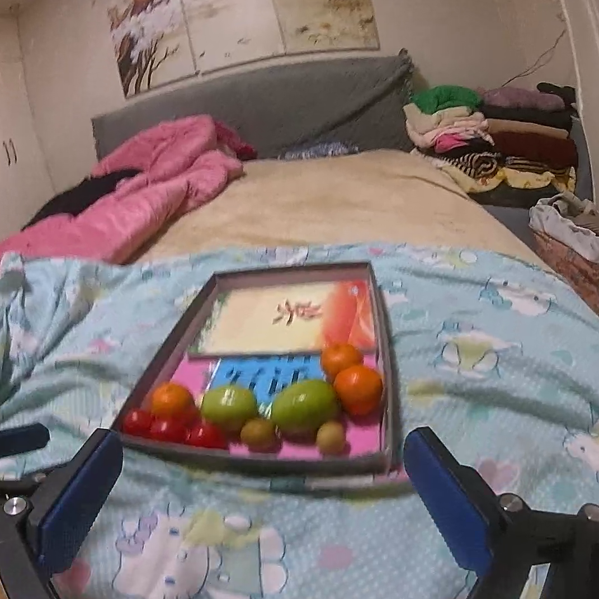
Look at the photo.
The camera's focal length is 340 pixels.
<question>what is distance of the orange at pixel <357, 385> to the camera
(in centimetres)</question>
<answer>25.3 cm.</answer>
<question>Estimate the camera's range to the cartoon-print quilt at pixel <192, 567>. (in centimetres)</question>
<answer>18.9 cm.</answer>
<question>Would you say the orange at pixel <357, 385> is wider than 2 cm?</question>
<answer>Yep.</answer>
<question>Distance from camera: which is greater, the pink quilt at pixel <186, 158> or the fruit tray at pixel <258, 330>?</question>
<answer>The pink quilt.</answer>
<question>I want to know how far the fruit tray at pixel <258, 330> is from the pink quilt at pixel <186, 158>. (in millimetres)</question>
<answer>1403 mm.</answer>
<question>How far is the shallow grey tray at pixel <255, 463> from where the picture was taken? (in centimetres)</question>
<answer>22.6 cm.</answer>
